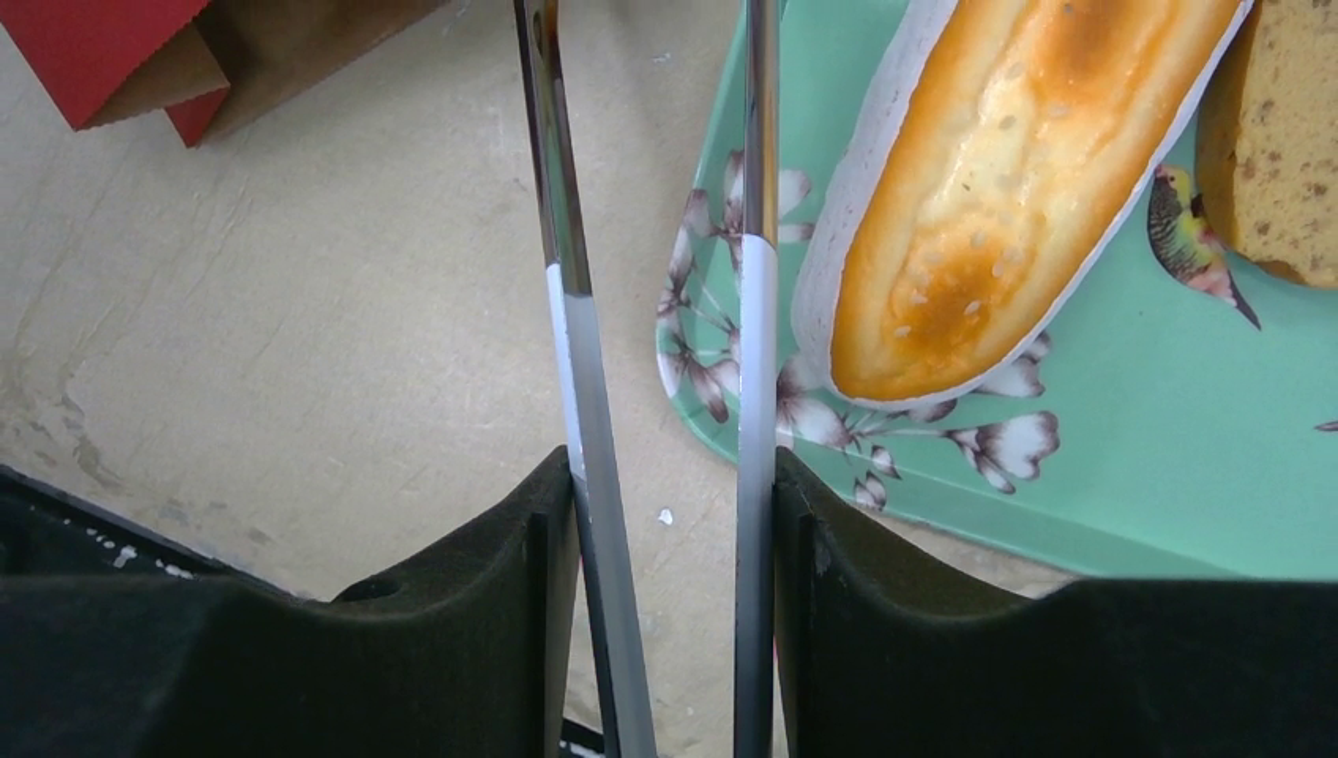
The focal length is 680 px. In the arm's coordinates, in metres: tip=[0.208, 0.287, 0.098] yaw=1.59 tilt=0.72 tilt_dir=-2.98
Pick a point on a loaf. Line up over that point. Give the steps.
Loaf: at (1034, 93)
Going straight down, the gripper lands at: (708, 395)
Offset right in the image ≈ 0.081 m
Offset up in the image ≈ 0.081 m
Image right, in the arm's axes = (cos(yaw), sin(yaw)) = (cos(1.59), sin(1.59)) = (-0.019, 1.000)
Image up, in the arm's axes = (-sin(yaw), cos(yaw)) = (-1.000, -0.019)
Move = offset right * image right + offset up * image up = 0.081 * (-0.019, 1.000) + 0.081 * (-1.000, -0.019) = (-0.083, 0.079) m
Target = tip + move = (0.208, 0.287) + (-0.083, 0.079) = (0.125, 0.366) m
Length of the move = sqrt((-0.083)^2 + 0.079^2) = 0.115 m
Already lined up (within 0.02 m)? 0.115 >= 0.02, so no
